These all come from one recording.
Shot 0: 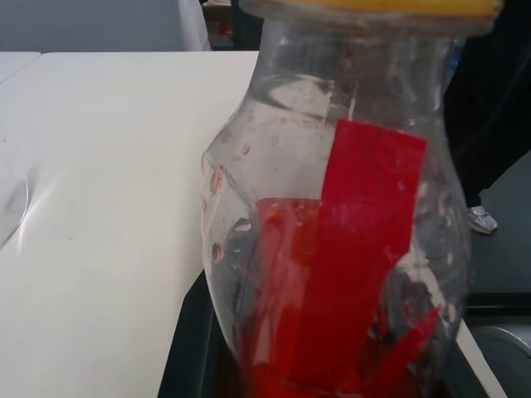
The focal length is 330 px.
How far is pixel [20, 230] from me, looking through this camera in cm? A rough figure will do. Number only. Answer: 21
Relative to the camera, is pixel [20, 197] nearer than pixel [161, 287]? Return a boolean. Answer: False
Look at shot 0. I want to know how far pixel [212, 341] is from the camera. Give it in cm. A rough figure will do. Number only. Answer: 6
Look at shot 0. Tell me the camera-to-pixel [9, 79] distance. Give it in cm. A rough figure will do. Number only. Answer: 40
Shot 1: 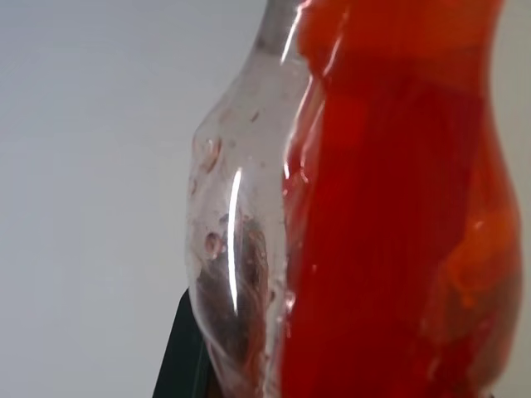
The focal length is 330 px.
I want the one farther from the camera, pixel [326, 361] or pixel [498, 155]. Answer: pixel [498, 155]
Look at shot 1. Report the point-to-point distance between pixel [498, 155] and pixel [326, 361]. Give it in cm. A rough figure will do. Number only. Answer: 26
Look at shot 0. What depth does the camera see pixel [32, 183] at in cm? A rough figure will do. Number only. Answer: 24
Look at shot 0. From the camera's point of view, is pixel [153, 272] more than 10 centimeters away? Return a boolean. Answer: True
